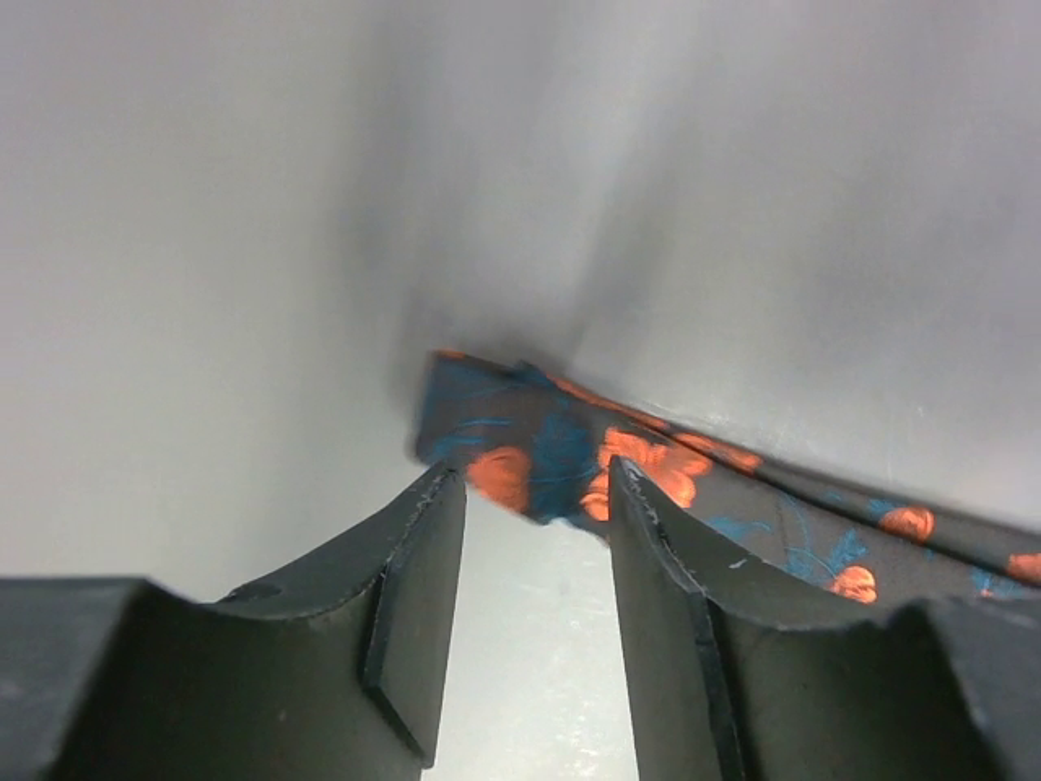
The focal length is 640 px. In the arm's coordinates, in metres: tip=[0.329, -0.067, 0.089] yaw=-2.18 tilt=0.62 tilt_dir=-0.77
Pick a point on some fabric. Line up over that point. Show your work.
Fabric: pixel (532, 438)
Going straight down, the gripper lands at: (512, 396)
Error right in the picture ~ 0.006 m
Error up in the picture ~ -0.013 m
Picture right, in the arm's axes = (cos(yaw), sin(yaw)) = (cos(-2.18), sin(-2.18)) = (-0.572, -0.820)
Picture up, in the arm's axes = (-sin(yaw), cos(yaw)) = (0.820, -0.572)
Move = error right * picture right + error up * picture up = 0.006 * (-0.572, -0.820) + (-0.013) * (0.820, -0.572) = (-0.014, 0.003) m
Target = tip + move = (0.329, -0.067) + (-0.014, 0.003) = (0.315, -0.064) m
Length of the move = sqrt((-0.014)**2 + 0.003**2) = 0.014 m
Lined up before moving (within 0.02 m)? 0.014 < 0.02, so yes
